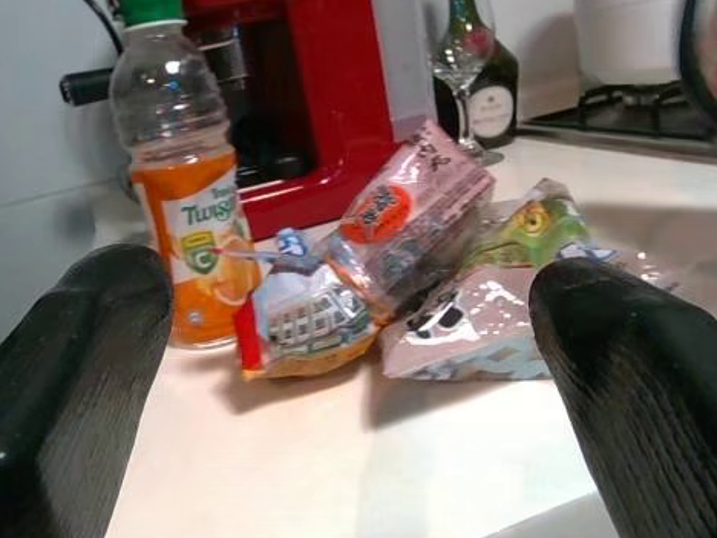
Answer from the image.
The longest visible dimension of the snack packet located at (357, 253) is 7.1 cm.
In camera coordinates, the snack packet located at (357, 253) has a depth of 25.2 cm.
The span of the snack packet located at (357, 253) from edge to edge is 4.8 cm.
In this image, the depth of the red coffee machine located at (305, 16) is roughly 48.7 cm.
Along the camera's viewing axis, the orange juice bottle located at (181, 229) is 30.8 cm out.
